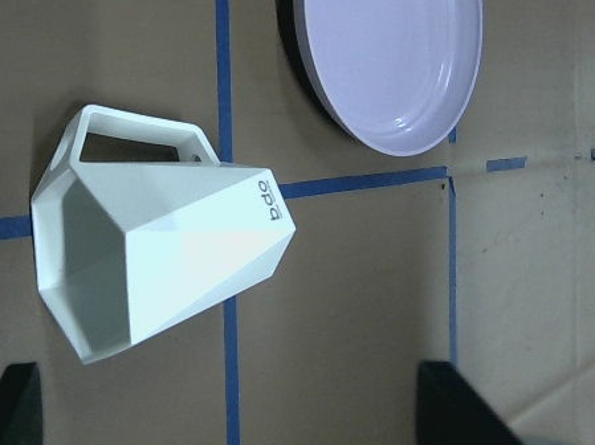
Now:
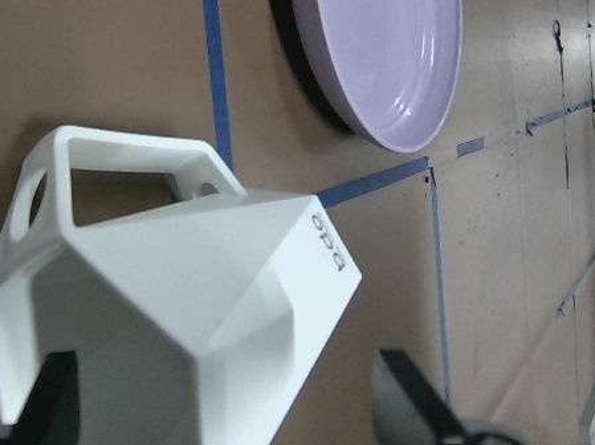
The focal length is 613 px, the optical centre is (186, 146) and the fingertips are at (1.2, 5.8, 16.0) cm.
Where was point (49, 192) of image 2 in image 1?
[71, 142]
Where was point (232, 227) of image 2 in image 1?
[187, 175]
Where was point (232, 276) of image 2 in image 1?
[172, 200]
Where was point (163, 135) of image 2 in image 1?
[170, 119]
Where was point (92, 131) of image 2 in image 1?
[111, 110]
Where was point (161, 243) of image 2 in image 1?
[132, 177]
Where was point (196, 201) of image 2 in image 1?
[179, 163]
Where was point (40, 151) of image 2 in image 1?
[76, 120]
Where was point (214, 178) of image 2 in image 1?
[199, 151]
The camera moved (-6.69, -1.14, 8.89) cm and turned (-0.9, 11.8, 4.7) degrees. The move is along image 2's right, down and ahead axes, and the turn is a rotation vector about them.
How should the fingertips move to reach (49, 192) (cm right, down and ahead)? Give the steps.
In image 1: (71, 142)
Lens distortion: small
Without the rotation = (71, 142) rotated by (0.9, -11.8, -4.7) degrees = (-67, 147)
Parallax in x = -67 − 49 = -116 px
Pixels from centre = -67 − 186 = -253 px
Depth = (focal length × move right − pixels from centre × move ahead) / parallax = (613 × (-6.69) − (-253) × 8.89) / (-116) = (-4100.97 − (-2249.17)) / (-116) = -1851.8 / (-116) = 16.0 cm
Right of the camera = (x − centre x) × depth / focal length = (49 − 186) × 16.0 / 613 = -3.6 cm
Down from the camera = (y − centre y) × depth / focal length = (192 − 146) × 16.0 / 613 = 1.2 cm
Offset = (right, down, depth) − fingertips = (-3.6, 1.2, 16.0) − (1.2, 5.8, 16.0) = (-4.8, -4.6, 0.0) cm
Would closing now pinch that exact spot? no
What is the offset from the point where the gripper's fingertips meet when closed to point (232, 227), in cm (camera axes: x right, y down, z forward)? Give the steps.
In image 1: (187, 175)
Lens distortion: small
Without the rotation = (187, 175) rotated by (0.9, -11.8, -4.7) degrees = (61, 171)
Parallax in x = 61 − 232 = -171 px
Pixels from centre = 61 − 186 = -125 px
Depth = (focal length × move right − pixels from centre × move ahead) / parallax = (613 × (-6.69) − (-125) × 8.89) / (-171) = (-4100.97 − (-1111.25)) / (-171) = -2989.72 / (-171) = 17.5 cm
Right of the camera = (x − centre x) × depth / focal length = (232 − 186) × 17.5 / 613 = 1.3 cm
Down from the camera = (y − centre y) × depth / focal length = (227 − 146) × 17.5 / 613 = 2.3 cm
Offset = (right, down, depth) − fingertips = (1.3, 2.3, 17.5) − (1.2, 5.8, 16.0) = (0.1, -3.5, 1.5) cm
Would closing now pinch that exact spot? no
